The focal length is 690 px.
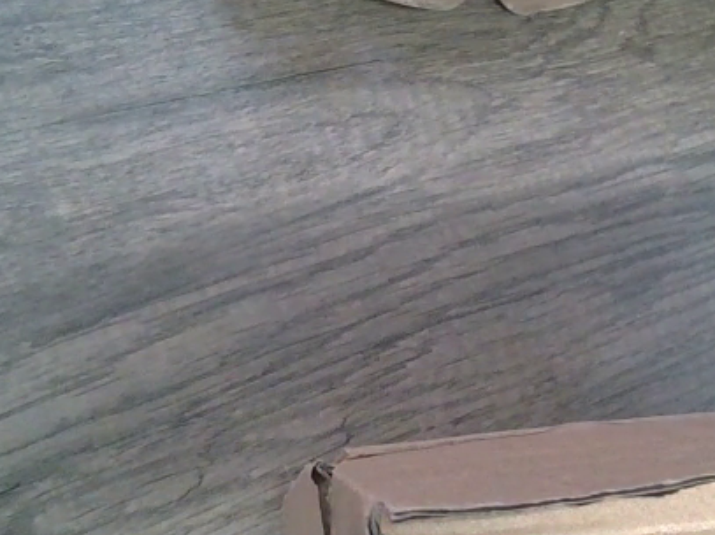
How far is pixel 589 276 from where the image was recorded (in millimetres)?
237

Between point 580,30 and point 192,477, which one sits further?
point 580,30

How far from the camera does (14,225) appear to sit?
0.211m

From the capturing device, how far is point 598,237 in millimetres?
242

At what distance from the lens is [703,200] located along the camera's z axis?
25.5 cm

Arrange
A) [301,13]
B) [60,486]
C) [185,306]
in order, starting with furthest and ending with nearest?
[301,13] → [185,306] → [60,486]

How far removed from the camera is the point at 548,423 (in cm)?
21.7

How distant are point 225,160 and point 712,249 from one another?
0.175 m

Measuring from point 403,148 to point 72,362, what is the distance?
0.418ft

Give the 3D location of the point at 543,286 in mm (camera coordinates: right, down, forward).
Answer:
(63, 7, 233)

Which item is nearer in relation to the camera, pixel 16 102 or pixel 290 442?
pixel 290 442

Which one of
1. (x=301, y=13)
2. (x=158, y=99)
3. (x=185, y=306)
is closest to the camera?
(x=185, y=306)

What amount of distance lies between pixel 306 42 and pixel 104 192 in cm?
8.8

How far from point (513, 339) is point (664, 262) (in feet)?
0.215

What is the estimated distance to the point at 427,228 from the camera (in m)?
0.233

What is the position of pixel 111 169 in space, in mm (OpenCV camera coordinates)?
(-78, -31, 222)

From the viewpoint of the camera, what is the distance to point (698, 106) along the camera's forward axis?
269 millimetres

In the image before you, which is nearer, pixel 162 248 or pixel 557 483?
pixel 557 483

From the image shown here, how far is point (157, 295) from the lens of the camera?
0.691 ft

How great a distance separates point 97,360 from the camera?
7.92 inches

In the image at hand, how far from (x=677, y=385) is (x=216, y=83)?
18.6 cm

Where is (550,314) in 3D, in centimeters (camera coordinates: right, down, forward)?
(6.5, 1.6, 23.0)

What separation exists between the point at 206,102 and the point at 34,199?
63 millimetres
